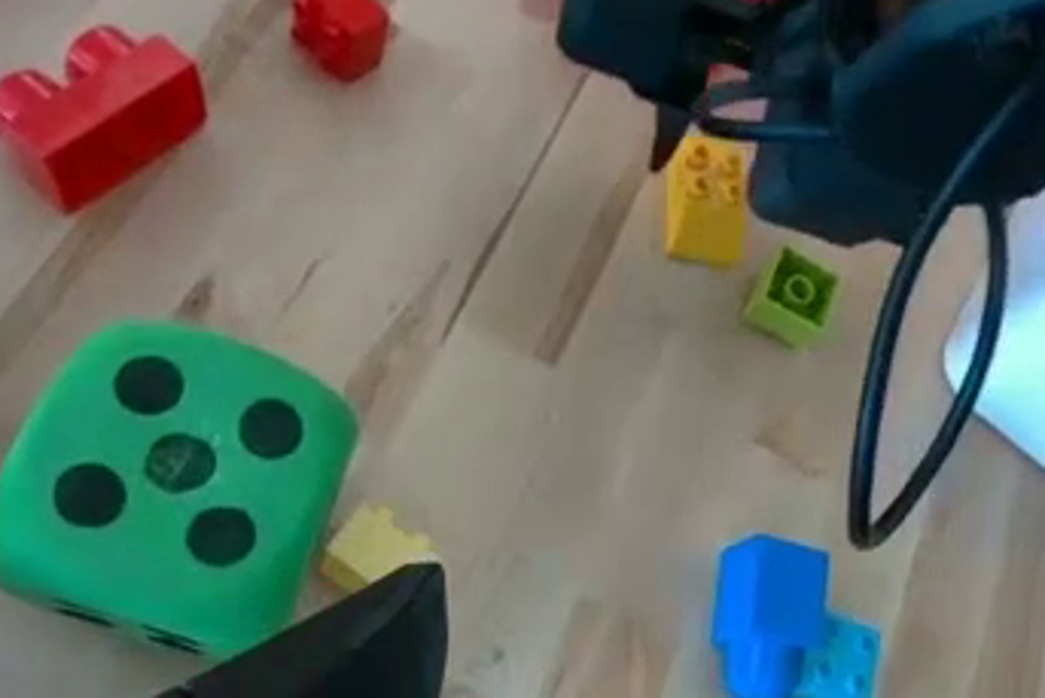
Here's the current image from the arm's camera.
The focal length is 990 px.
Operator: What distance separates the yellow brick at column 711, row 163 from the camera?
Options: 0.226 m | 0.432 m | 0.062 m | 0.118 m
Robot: 0.432 m
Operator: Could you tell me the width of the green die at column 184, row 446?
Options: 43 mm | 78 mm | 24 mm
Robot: 78 mm
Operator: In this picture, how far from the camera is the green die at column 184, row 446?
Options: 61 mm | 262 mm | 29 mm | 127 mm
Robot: 262 mm
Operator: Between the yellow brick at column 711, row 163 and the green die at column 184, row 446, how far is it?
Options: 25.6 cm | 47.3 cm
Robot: 25.6 cm
